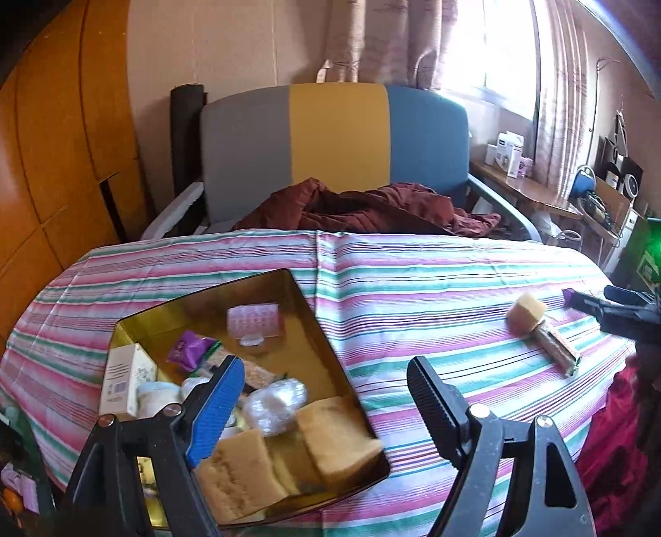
**Give me the range from the camera to the white box seen at [124, 375]. Reply in plain English.**
Somewhere near 0.209 m.

**Measure the dark red cloth seen at [372, 207] to the white box seen at [124, 375], straight line. Reply in plain English.**
About 0.595 m apart.

**Range to the purple packet seen at [189, 351]? Reply in plain English.**
That's 0.269 m.

**What's the range from the camera to the pink block seen at [255, 321]? Reply in plain English.**
It's 0.296 m away.

**Looking at this photo, what's the depth of the dark red cloth seen at [372, 207]? Reply in plain English.**
The depth is 0.593 m.

**the depth at the gold tray seen at [197, 304]? Reply in plain English.**
About 0.321 m.

**Guess how far the surface at [261, 485] is from the lens. Reply in plain English.**
0.143 m.

**Which has the larger depth value, the surface at [484, 129] or the surface at [350, 434]? Reply in plain English.**
I'd go with the surface at [484, 129].

